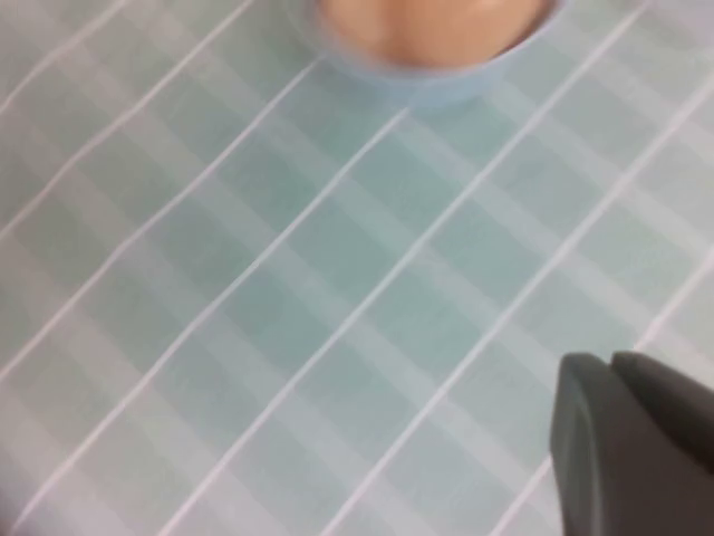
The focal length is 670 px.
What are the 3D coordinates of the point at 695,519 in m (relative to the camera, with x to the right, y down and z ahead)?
(0.033, 0.023, 0.064)

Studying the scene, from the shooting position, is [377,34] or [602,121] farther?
[602,121]

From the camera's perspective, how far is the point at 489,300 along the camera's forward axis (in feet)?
0.927

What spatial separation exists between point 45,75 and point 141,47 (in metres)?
0.048

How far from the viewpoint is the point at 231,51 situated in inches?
12.81

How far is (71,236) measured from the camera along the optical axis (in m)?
0.304

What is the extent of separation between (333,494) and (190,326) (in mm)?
92

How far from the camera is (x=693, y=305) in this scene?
0.277m

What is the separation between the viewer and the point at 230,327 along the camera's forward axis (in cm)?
28.7

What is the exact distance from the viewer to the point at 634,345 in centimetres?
27.3

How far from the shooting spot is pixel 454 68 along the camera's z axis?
25.7cm

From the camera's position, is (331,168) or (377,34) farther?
(331,168)

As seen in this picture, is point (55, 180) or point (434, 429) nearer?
point (434, 429)

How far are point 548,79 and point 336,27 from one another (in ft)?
0.333

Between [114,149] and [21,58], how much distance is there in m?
0.071

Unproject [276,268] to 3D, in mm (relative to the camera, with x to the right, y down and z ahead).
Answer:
(-31, -3, 294)

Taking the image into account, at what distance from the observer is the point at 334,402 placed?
0.274m

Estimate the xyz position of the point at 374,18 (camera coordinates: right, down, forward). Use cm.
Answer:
(1.0, -10.2, 26.7)

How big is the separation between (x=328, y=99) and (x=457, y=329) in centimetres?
12.3

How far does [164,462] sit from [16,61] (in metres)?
0.209

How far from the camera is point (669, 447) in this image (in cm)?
8.2
